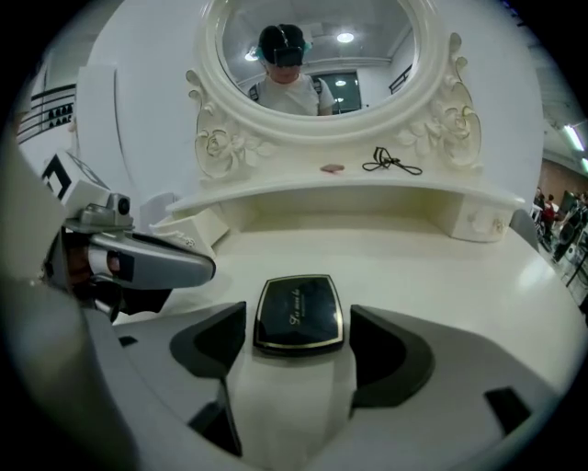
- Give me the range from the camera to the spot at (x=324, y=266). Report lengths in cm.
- 16.0 centimeters
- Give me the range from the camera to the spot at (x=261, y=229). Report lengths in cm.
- 26.2 centimeters
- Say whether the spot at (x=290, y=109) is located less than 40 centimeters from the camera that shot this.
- yes
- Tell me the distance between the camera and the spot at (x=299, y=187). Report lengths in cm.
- 16.9 centimeters
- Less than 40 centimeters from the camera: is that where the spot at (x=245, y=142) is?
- yes
